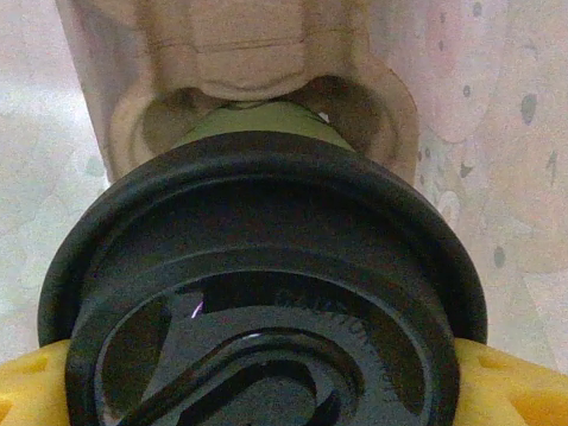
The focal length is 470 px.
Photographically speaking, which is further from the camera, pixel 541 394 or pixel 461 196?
pixel 461 196

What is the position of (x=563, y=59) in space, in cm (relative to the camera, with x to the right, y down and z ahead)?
(5.6, -3.1, 9.5)

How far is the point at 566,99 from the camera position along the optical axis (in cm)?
9.6

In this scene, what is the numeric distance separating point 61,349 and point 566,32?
11.6 cm

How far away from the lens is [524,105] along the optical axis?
4.35 inches

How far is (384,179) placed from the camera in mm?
78

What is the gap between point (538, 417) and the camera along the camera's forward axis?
6.7 centimetres

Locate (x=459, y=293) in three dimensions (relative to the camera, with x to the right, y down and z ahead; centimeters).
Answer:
(3.2, 1.5, 8.9)

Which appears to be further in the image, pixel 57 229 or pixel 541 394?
pixel 57 229

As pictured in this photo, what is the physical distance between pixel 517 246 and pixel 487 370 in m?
0.048

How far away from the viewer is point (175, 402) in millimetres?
77

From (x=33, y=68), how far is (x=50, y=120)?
15 millimetres

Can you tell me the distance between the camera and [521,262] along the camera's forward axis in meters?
0.117

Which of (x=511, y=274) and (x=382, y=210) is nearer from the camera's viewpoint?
(x=382, y=210)

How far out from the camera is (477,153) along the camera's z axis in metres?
0.138

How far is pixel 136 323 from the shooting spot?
0.072 meters

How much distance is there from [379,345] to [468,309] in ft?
0.082

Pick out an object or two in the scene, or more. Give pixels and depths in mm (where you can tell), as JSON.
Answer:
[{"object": "takeout coffee", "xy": [262, 304], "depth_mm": 71}, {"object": "brown pulp carrier", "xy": [232, 31]}]
